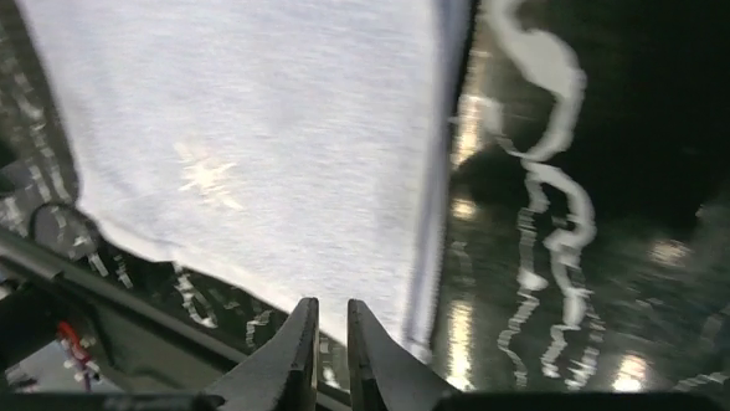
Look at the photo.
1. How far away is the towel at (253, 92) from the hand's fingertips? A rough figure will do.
Around 99 millimetres
